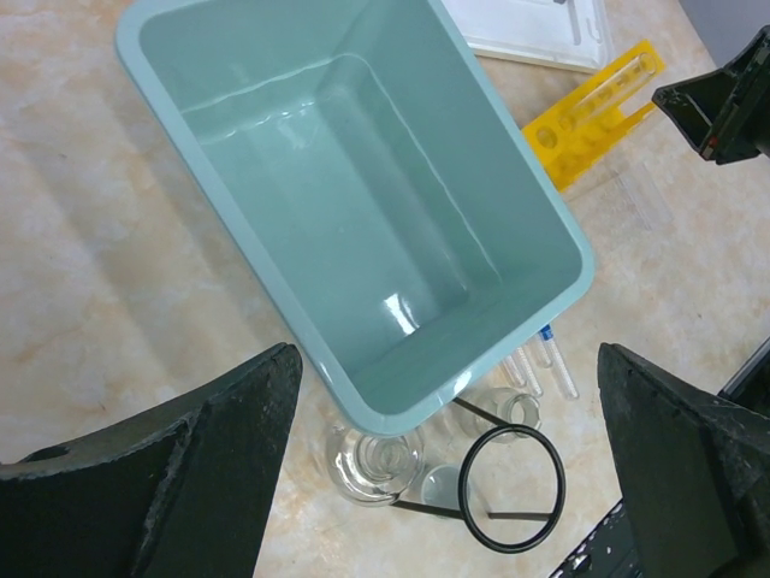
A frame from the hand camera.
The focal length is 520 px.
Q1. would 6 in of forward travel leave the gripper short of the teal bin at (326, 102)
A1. Yes

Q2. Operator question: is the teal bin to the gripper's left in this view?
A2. Yes

